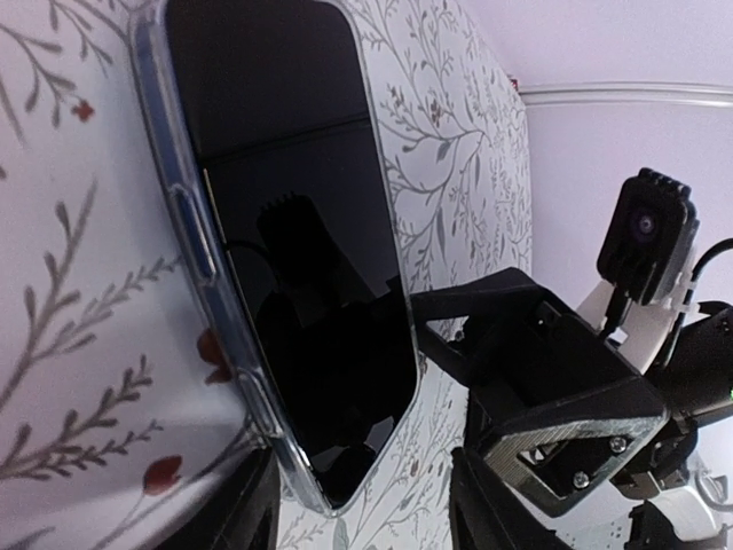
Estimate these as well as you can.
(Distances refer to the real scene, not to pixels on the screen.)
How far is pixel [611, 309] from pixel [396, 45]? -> ~0.157 m
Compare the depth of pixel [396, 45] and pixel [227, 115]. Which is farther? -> Pixel [396, 45]
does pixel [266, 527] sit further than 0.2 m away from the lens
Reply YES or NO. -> NO
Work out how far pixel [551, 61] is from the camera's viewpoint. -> ~0.436 m
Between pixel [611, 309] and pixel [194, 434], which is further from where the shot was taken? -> Pixel [611, 309]
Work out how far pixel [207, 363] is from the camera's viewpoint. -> ~0.081 m
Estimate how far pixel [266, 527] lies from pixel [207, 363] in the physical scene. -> ~0.044 m
